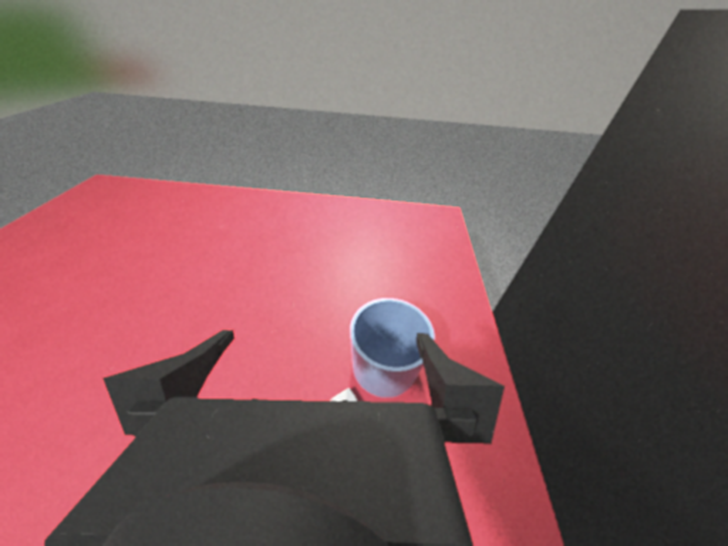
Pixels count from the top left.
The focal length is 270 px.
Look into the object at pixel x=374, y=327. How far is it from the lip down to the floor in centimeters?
approximately 9.0 cm
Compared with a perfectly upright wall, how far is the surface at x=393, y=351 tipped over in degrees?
approximately 90 degrees
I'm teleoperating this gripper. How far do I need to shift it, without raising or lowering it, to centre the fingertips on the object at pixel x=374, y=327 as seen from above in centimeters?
approximately 13.1 cm
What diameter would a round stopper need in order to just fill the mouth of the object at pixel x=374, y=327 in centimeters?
approximately 10.1 cm
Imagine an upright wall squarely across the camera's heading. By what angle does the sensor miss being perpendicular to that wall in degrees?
approximately 45 degrees
